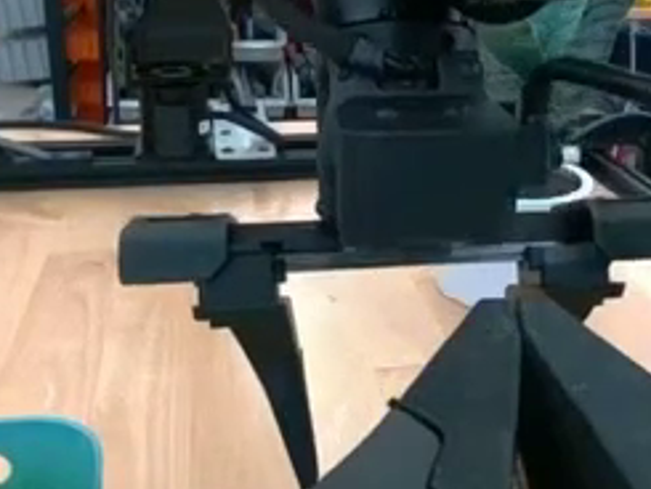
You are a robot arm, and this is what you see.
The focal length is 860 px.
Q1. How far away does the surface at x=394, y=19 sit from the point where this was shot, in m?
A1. 0.275 metres

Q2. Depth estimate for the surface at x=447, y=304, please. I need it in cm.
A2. 53.0 centimetres

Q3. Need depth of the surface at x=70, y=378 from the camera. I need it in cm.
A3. 45.7 centimetres

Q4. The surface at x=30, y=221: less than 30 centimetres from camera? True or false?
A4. false

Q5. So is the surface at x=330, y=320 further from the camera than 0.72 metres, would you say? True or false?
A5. false

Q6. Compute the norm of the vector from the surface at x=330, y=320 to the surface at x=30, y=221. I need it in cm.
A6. 26.6 centimetres

